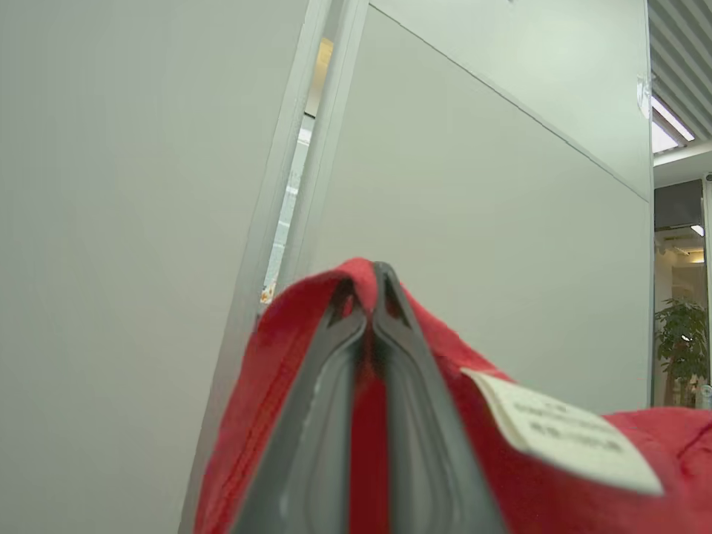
Question: In this picture, how far from the camera is the surface at (180, 466)?
1) 183 millimeters
2) 1511 millimeters
3) 370 millimeters
4) 748 millimeters
Answer: 3

Question: Find out if the surface at (365, 248) is farther than 210 millimeters from the camera
1) No
2) Yes
Answer: 2

Question: What's the camera's distance to the pale wall at (64, 223)?
1) 58 millimeters
2) 346 millimeters
3) 191 millimeters
4) 105 millimeters
Answer: 2

Question: How far is the surface at (607, 25) from me, looking through this camera?
1) 914 millimeters
2) 1905 millimeters
Answer: 1

Question: how far away is the surface at (607, 25) from the surface at (365, 248)
1) 982 millimeters
2) 1581 millimeters
3) 379 millimeters
4) 610 millimeters
Answer: 1

Question: Is the surface at (366, 189) or the surface at (94, 492) the nearer one?
1) the surface at (366, 189)
2) the surface at (94, 492)
Answer: 2

Question: How long would a straight line from the surface at (94, 492) to the pale wall at (64, 223) be?
1) 683 millimeters
2) 421 millimeters
3) 259 millimeters
Answer: 3

Question: How far from the camera would you say the surface at (256, 71) is?
1) 231 millimeters
2) 462 millimeters
3) 327 millimeters
Answer: 2

